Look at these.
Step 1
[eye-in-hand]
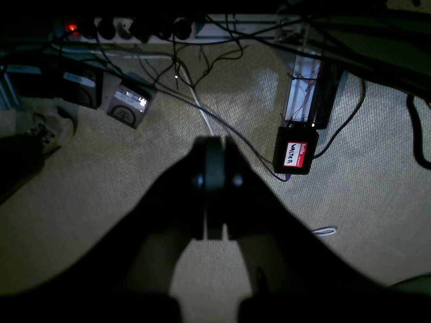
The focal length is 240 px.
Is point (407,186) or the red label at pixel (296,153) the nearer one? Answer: red label at pixel (296,153)
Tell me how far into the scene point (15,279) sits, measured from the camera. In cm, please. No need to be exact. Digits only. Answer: 117
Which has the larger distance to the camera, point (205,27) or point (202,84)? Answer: point (202,84)
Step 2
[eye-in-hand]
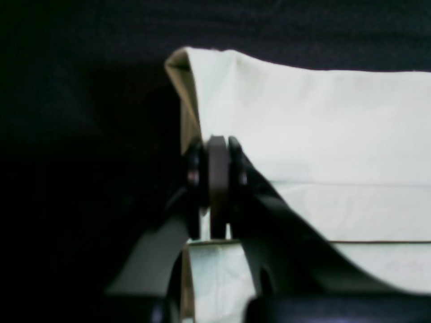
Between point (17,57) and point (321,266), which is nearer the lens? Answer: point (321,266)
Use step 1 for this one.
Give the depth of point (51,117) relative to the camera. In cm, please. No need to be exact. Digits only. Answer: 72
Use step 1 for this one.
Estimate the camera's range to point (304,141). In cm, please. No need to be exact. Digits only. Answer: 62
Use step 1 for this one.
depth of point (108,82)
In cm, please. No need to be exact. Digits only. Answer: 66
